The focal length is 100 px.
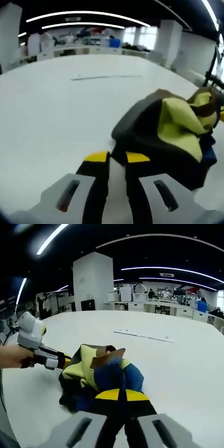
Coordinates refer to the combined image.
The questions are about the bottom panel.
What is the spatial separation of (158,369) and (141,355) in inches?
3.03

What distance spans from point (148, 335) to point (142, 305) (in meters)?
1.909

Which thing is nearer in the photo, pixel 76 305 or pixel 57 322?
pixel 57 322

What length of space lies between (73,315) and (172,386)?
1.228 metres

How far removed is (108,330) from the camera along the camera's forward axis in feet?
1.748

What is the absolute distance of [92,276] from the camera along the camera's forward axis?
2.463 metres

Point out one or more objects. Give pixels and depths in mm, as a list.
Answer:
- strip (143,336): 422 mm
- white pillar (92,280): 2511 mm

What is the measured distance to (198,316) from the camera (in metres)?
1.475

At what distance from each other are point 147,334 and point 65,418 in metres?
0.436

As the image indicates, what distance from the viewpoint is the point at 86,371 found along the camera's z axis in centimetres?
17.0

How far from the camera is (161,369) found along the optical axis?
0.225 metres

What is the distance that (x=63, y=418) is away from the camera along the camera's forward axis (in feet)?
0.385

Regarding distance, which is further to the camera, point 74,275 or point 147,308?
point 74,275

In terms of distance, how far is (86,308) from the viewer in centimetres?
271.4

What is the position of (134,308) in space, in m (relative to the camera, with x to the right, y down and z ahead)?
(0.528, -0.667, 2.233)

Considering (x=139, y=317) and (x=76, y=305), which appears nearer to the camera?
(x=139, y=317)

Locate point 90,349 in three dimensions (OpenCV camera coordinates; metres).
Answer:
(-0.047, 0.029, 0.205)

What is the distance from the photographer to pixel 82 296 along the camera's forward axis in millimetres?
2833
